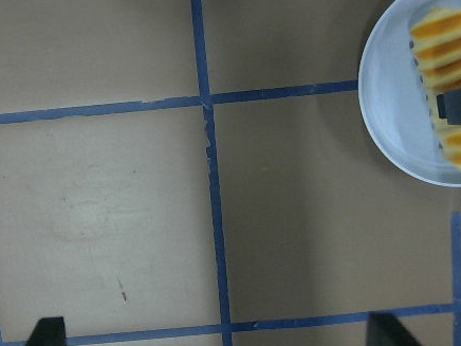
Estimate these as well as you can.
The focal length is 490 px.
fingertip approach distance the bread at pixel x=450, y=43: 28.8 cm
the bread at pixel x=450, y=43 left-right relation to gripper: right
